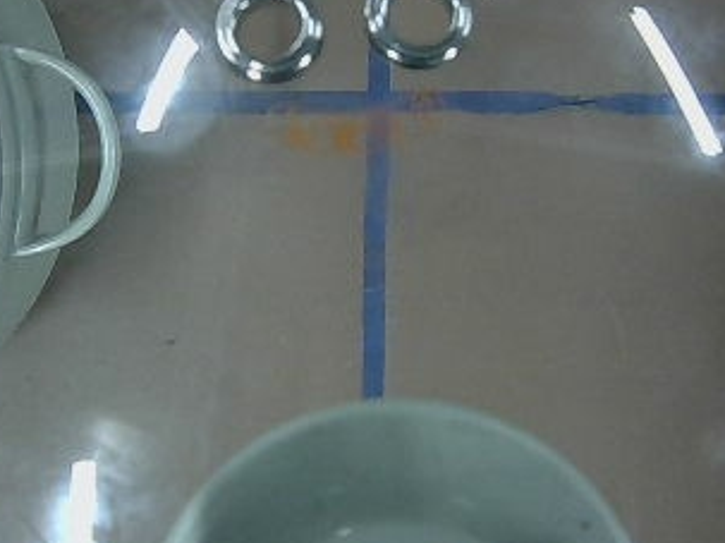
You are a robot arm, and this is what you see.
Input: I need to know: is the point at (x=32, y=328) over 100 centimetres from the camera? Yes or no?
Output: No.
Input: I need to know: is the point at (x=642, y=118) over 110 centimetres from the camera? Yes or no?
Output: No.
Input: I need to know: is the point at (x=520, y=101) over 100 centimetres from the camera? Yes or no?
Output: No.
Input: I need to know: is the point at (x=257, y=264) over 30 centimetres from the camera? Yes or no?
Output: Yes.
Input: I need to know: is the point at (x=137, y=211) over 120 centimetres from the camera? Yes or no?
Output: No.
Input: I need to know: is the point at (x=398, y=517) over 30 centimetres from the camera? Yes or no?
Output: No.
